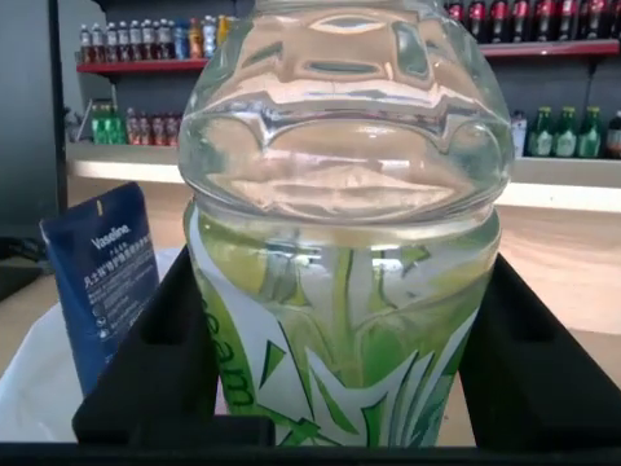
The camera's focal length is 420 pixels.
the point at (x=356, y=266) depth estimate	7.4 cm
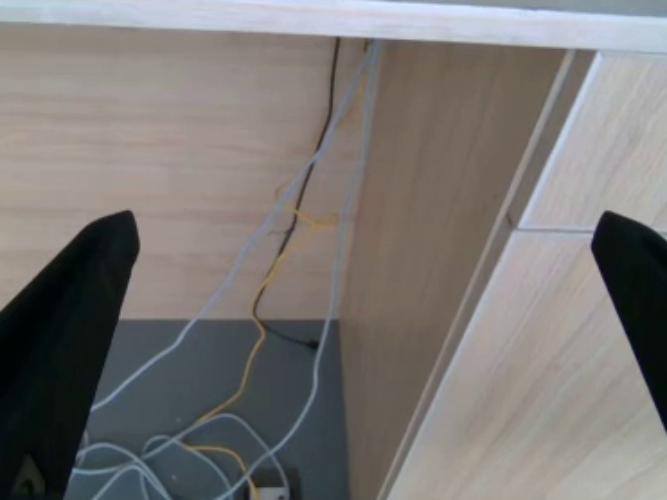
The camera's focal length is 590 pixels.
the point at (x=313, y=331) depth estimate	126.3 cm
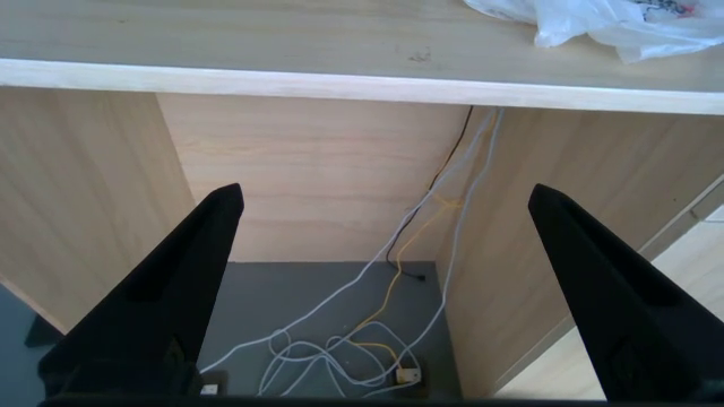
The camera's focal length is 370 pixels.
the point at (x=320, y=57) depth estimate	27.3 cm
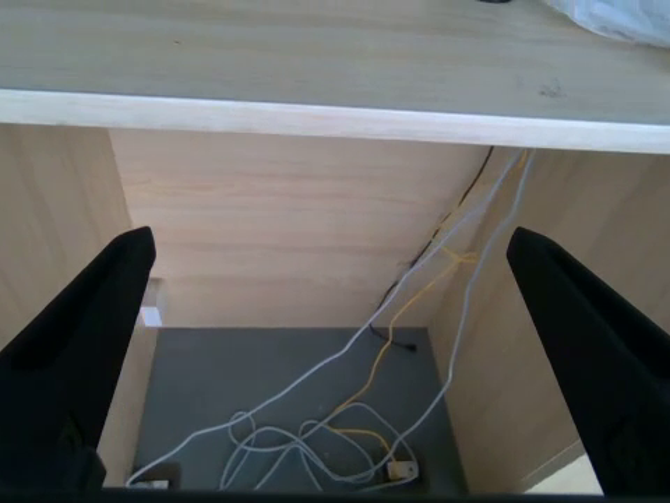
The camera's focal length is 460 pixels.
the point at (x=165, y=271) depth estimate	104.4 cm
